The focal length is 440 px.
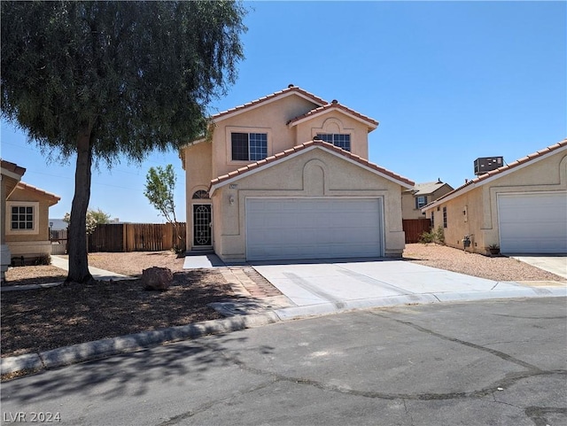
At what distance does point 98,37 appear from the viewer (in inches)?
366

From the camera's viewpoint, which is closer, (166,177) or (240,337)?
(240,337)

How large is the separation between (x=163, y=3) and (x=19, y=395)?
819cm

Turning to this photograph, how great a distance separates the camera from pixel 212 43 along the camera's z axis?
11.0m

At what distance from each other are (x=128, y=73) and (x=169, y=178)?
52.6 ft

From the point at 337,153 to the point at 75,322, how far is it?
1164 centimetres

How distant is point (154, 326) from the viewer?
23.4 feet

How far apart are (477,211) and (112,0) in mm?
15786

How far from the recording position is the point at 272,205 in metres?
16.5

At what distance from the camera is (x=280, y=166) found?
16.4m

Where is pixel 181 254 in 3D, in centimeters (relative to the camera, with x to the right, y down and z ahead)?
(-499, 203, 2136)

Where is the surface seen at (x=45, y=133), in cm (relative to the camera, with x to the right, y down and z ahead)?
(-570, -191, 1050)

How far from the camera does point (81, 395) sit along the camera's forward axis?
4492mm

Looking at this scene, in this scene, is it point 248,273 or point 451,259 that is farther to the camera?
point 451,259

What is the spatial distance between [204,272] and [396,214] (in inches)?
314

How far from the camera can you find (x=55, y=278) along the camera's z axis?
1277 centimetres

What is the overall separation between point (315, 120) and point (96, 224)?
1468 cm

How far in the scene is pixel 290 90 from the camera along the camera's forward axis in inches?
814

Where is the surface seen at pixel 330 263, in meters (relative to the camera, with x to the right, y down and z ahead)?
(1.64, 1.75, 15.19)

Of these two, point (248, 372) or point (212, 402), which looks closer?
point (212, 402)

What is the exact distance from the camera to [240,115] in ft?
66.2

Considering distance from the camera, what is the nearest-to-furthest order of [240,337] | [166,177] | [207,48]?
[240,337]
[207,48]
[166,177]

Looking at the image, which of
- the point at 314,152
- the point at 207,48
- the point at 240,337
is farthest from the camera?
the point at 314,152
